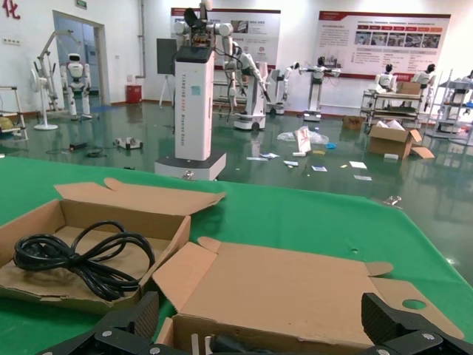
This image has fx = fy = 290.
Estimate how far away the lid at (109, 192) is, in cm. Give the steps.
Physical size: about 30.8 cm
Opposite edges: (55, 185), (210, 205)
Apparent size = sqrt((210 - 55)^2 + (205 - 185)^2) = 156 px
Distance = focal length * physical size / apparent size = 290 * 30.8 / 156 = 57.3 cm
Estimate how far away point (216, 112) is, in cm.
618.5
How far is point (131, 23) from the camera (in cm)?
659.7
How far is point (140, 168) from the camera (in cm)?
335.2
